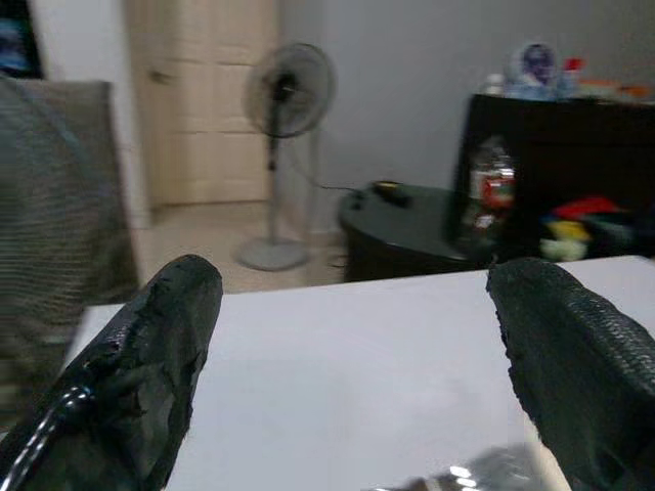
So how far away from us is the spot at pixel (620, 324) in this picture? 0.066 m
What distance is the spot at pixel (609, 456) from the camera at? 0.064 m
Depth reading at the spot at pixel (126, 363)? 0.061 m
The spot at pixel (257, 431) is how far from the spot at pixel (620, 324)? 0.249 m
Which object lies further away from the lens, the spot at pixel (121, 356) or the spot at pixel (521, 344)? The spot at pixel (521, 344)
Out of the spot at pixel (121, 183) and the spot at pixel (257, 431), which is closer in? The spot at pixel (257, 431)
